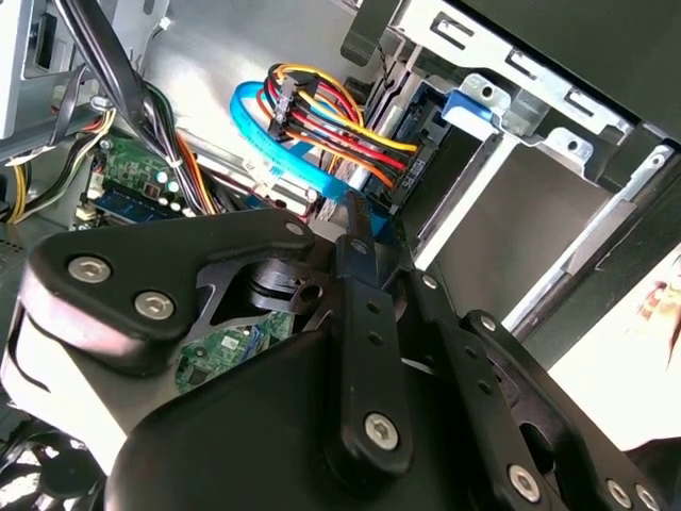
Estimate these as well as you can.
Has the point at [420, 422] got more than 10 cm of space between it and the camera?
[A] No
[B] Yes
[A] No
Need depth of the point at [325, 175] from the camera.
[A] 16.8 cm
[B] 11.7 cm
[A] 16.8 cm
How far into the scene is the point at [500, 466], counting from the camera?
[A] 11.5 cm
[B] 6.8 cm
[B] 6.8 cm
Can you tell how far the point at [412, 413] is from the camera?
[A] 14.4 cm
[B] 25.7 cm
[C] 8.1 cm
[C] 8.1 cm
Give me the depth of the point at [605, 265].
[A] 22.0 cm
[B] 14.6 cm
[B] 14.6 cm
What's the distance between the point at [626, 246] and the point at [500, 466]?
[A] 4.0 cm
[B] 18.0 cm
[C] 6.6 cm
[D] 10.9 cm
[D] 10.9 cm
